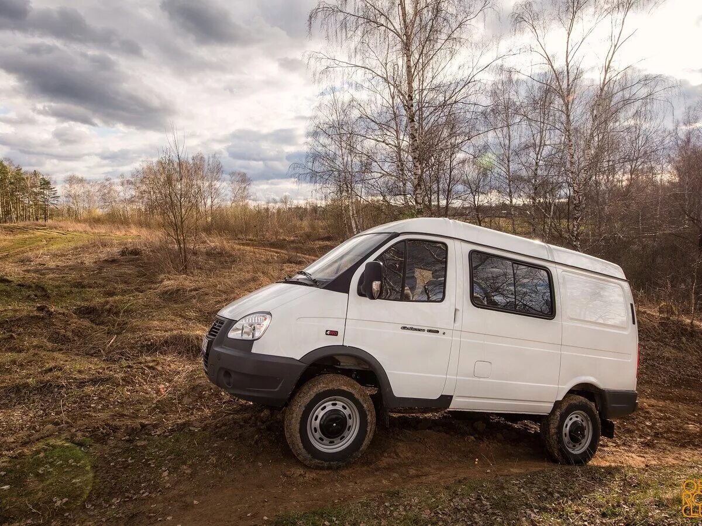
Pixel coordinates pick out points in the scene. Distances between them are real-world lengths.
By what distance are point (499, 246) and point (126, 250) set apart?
53.1 ft

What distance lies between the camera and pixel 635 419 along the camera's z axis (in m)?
6.95

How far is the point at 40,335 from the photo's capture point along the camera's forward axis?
7242 mm

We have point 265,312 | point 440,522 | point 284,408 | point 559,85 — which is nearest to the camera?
point 440,522

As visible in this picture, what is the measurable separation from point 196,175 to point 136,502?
17.3 m

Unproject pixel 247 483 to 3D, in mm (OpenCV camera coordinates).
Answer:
(-916, 1959, 3691)

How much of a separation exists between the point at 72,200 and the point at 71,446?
68882 millimetres

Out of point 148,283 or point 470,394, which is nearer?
point 470,394

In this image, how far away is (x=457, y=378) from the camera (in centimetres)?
428

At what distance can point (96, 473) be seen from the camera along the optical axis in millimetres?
3730

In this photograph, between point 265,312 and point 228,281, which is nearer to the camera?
point 265,312

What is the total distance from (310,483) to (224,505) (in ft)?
2.42

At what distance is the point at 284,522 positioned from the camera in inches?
122

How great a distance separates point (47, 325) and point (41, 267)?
7616 mm

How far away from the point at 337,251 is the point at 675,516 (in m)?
3.83

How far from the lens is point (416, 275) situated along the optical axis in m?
4.18

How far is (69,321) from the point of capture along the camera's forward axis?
795 centimetres

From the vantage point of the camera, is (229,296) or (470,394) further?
(229,296)

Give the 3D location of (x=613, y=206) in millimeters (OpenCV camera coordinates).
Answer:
(12016, -2585, 19062)

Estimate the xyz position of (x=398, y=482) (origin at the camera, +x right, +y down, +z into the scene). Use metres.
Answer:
(0.44, 2.05, 3.88)

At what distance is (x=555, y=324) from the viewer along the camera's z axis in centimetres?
479

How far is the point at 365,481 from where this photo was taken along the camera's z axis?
3.82m

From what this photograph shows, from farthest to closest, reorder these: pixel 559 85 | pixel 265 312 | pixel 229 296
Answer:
pixel 559 85, pixel 229 296, pixel 265 312
